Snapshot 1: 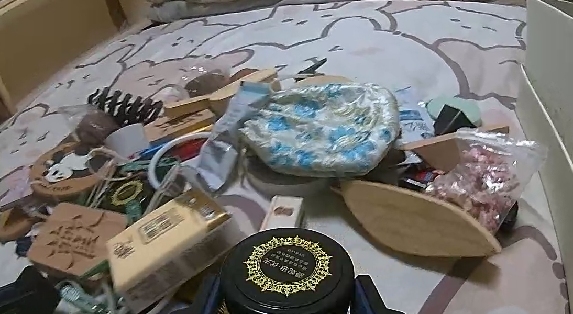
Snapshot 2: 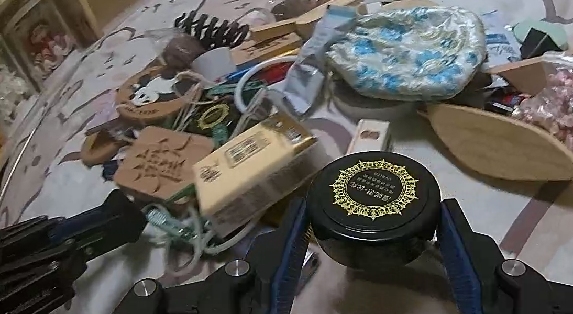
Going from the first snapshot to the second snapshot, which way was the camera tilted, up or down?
down

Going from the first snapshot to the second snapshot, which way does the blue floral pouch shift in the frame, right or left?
right

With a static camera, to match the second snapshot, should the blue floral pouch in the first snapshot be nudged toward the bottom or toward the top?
toward the top

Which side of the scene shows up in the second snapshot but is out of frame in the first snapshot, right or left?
left

